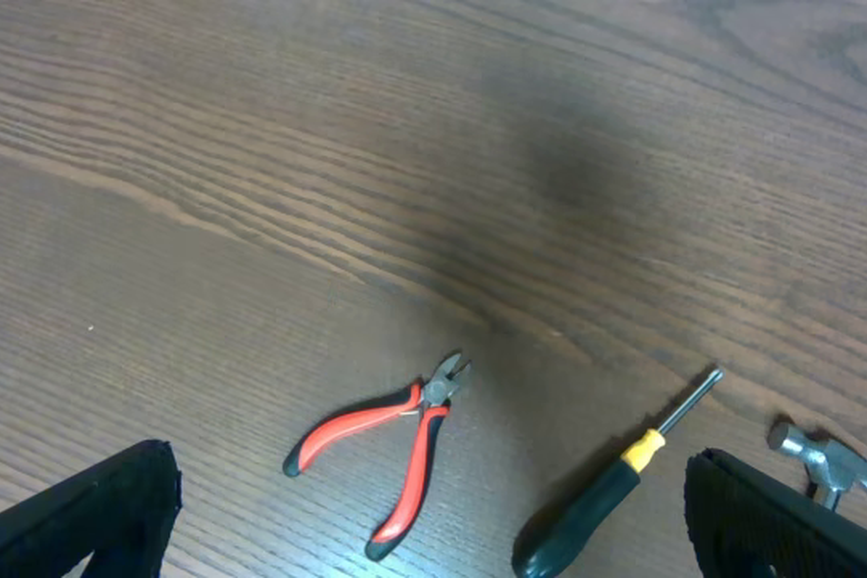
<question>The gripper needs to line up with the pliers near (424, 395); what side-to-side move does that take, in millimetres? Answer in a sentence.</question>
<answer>The left-right offset of the pliers near (424, 395) with respect to the end effector is 5 millimeters left.</answer>
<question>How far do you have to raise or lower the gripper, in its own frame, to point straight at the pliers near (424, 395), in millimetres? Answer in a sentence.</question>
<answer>The gripper's vertical error to the pliers near (424, 395), expressed in its own frame, is 102 millimeters down.</answer>
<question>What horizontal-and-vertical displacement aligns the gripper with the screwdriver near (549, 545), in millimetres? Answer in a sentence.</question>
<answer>Along its own axes, the gripper should go toward the screwdriver near (549, 545) by 57 millimeters right and 151 millimeters down.</answer>
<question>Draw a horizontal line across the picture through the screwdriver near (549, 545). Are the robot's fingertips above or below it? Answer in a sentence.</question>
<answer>The robot's fingertips appear above the screwdriver near (549, 545) in the picture.</answer>
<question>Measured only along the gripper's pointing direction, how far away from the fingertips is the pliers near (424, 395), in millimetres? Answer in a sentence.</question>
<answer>The approach depth from the fingertips to the pliers near (424, 395) is about 155 millimeters.</answer>
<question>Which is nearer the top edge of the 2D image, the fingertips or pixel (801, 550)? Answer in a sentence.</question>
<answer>The fingertips are closer to the top edge than pixel (801, 550).</answer>
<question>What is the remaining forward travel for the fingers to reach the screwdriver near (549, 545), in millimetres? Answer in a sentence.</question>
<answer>The approach-axis offset between the TCP and the screwdriver near (549, 545) is 102 millimeters.</answer>
